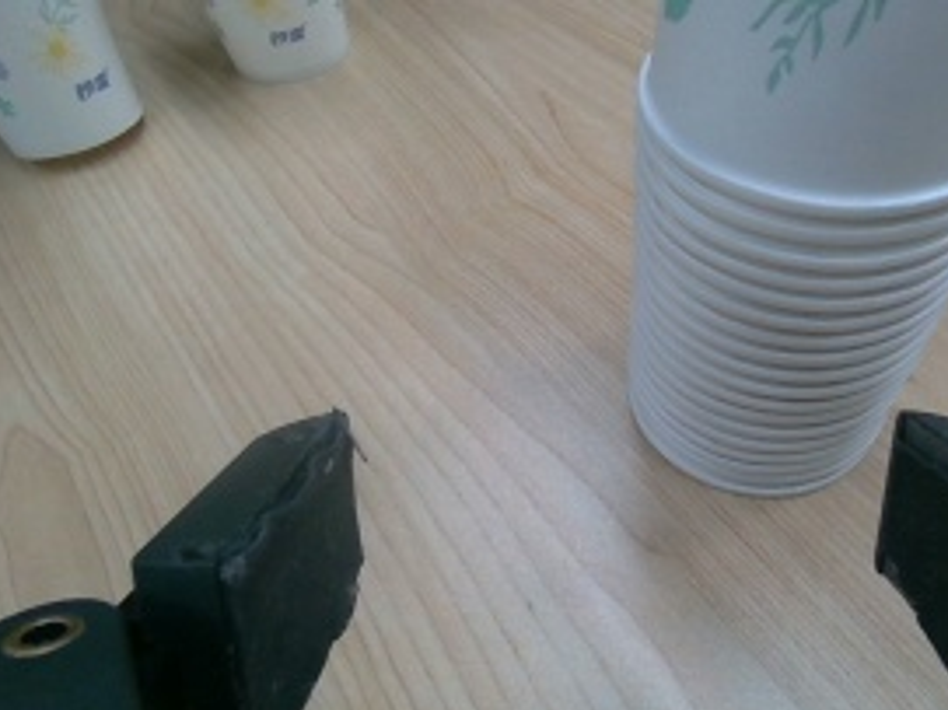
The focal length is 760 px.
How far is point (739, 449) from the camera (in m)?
0.185
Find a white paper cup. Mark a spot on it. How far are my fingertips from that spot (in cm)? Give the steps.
Where the fingertips would meet: pixel (617, 477), depth ≈ 11.2 cm
White paper cup: pixel (285, 54), depth ≈ 31.8 cm
Ahead = object depth - fingertip depth = 31.8 - 11.2 = 20.6 cm
Right of the fingertips ≈ -12.3 cm
Down from the fingertips ≈ -16.3 cm
Straight-line distance = sqrt(ahead^2 + right^2 + down^2) = sqrt(20.6^2 + (-12.3)^2 + (-16.3)^2) = 29.0 cm
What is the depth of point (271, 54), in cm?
31.8
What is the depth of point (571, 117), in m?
0.304
